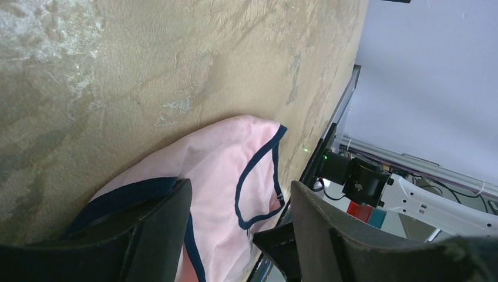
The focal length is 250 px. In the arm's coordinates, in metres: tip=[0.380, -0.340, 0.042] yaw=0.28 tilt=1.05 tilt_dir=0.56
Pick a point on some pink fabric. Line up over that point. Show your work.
Pink fabric: at (208, 157)
Spot straight below the gripper: (203, 168)
Offset right in the picture: about 0.005 m
Offset up in the picture: about 0.006 m
Picture right, in the arm's axes = (cos(yaw), sin(yaw)) = (cos(0.28), sin(0.28)) = (0.961, 0.276)
Picture up, in the arm's axes = (-sin(yaw), cos(yaw)) = (-0.276, 0.961)
Move = offset right * picture right + offset up * picture up = 0.005 * (0.961, 0.276) + 0.006 * (-0.276, 0.961) = (0.003, 0.007) m
New position = tip + move = (0.380, -0.340) + (0.003, 0.007) = (0.383, -0.333) m
Length of the move = sqrt(0.003^2 + 0.007^2) = 0.008 m
Lined up already (within 0.02 m)? 0.008 < 0.02, so yes
